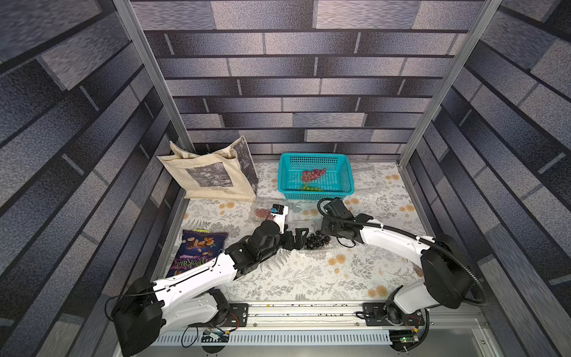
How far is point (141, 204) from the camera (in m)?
0.82
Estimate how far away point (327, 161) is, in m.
1.15
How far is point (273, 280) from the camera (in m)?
0.83
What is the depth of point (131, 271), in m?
0.77
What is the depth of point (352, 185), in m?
1.01
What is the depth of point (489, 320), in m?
0.73
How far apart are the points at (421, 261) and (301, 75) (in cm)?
80.1
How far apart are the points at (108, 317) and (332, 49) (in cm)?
104.1
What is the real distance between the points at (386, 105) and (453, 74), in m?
0.26
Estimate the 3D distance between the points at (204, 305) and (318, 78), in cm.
92.7
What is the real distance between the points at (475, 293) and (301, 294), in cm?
63.7
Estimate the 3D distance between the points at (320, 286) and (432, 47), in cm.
101.1
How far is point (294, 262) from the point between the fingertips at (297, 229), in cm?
17.8
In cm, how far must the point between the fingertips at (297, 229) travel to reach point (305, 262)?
18.4
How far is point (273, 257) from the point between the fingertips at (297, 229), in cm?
19.7
